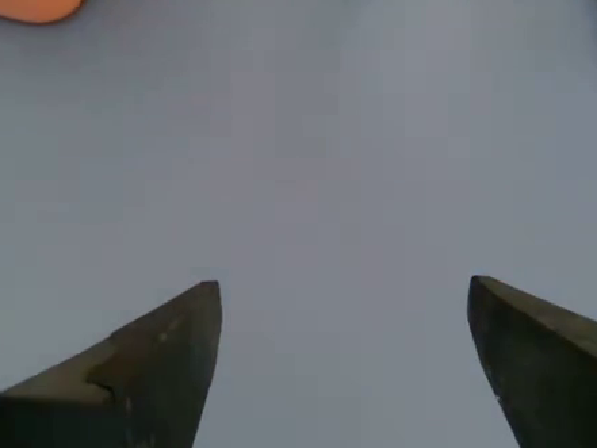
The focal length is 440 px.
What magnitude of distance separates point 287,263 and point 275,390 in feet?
0.235

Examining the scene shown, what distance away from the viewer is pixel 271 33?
1.112 feet

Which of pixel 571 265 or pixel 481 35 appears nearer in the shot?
pixel 571 265

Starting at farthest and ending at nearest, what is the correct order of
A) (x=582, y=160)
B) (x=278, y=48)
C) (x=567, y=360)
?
1. (x=278, y=48)
2. (x=582, y=160)
3. (x=567, y=360)

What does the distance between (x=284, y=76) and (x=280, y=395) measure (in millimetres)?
218

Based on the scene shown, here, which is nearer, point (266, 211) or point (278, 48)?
point (266, 211)

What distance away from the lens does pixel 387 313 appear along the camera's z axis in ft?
0.824

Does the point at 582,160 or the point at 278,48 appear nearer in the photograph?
the point at 582,160

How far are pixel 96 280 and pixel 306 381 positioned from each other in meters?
0.133

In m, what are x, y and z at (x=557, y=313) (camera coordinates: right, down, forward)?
(0.049, 0.017, 0.083)

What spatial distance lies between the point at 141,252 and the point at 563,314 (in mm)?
230

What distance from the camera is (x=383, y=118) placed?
0.308m

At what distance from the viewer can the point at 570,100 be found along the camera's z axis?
1.047ft

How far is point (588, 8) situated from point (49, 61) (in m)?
0.426

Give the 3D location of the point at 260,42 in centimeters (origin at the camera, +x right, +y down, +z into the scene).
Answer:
(-2.9, -13.8, 33.5)

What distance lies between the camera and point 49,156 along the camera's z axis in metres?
0.288

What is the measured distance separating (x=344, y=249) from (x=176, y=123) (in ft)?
0.472

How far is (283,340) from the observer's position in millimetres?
243

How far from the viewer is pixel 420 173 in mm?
290

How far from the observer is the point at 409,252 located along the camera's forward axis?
0.267 metres

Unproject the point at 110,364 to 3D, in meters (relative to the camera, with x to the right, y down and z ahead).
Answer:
(-0.028, 0.021, 0.065)

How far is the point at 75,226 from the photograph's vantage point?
0.268 metres

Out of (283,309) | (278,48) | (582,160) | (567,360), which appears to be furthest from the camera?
(278,48)
